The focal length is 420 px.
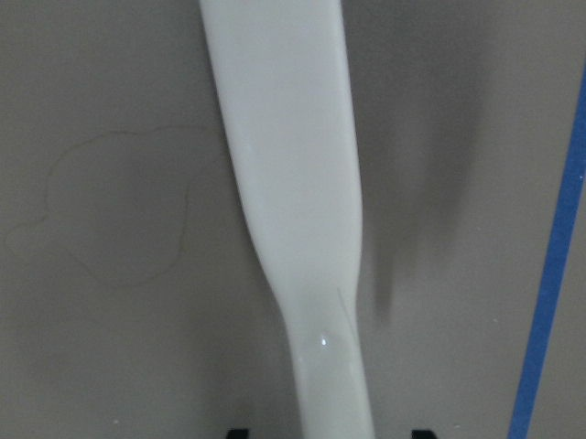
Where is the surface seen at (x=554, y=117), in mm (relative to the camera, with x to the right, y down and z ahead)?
(109, -42, 177)

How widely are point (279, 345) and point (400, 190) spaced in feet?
0.303

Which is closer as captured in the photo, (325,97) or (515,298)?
(325,97)

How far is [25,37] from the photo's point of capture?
166 millimetres

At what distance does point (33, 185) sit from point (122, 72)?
0.063 meters

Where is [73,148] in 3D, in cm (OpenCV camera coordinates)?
(-9.3, -2.9, 17.8)

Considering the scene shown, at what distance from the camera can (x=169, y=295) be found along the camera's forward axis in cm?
19.6

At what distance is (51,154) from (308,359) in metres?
0.139

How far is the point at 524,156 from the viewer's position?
18.1cm

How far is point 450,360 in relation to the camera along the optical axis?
0.207 metres

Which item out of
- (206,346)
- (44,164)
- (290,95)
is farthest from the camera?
(206,346)

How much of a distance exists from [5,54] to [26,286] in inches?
3.96

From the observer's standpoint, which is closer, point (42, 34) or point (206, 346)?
point (42, 34)

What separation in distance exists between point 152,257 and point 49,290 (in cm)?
5.1

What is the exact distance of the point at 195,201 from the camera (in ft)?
0.605

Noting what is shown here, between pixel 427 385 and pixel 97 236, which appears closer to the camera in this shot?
pixel 97 236

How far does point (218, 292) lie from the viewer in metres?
0.196

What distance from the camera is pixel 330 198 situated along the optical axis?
168 millimetres

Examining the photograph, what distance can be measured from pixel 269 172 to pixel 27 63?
0.351ft

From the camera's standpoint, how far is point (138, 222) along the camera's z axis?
0.187 metres

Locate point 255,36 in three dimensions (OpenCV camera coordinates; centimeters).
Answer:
(-1.4, -6.7, 15.5)

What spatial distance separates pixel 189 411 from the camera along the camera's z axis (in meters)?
0.212

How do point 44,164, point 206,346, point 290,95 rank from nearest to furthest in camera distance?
1. point 290,95
2. point 44,164
3. point 206,346
